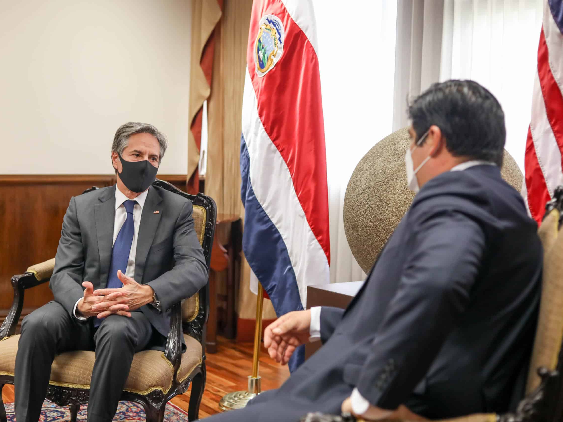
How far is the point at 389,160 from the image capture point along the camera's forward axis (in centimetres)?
246

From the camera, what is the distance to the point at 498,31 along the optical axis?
127 inches

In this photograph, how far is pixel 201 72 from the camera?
4643 millimetres

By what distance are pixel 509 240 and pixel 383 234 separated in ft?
4.21

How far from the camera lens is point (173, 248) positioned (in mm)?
2592

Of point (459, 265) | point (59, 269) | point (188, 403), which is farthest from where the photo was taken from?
point (188, 403)

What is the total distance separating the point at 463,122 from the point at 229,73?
3496 millimetres

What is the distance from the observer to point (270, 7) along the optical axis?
2.99m

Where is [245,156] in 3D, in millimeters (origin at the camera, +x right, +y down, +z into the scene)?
(-182, -271, 3076)

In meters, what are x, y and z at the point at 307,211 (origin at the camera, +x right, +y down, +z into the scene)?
(0.12, 0.00, 2.91)

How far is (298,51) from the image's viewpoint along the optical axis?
2.93 meters

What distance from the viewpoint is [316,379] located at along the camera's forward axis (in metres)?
1.30

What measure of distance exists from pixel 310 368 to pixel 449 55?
2.59 m

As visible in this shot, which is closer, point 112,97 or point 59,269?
point 59,269

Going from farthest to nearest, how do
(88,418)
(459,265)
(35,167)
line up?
(35,167), (88,418), (459,265)

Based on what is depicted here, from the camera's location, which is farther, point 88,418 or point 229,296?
point 229,296

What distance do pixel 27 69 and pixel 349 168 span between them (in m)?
2.41

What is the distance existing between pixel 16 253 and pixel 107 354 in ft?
8.54

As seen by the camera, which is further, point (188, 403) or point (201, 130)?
point (201, 130)

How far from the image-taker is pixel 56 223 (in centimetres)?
450

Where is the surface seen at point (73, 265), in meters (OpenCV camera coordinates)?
(-0.85, 0.22, 2.51)

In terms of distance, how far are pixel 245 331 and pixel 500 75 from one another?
8.33 ft

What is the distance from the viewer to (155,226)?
101 inches
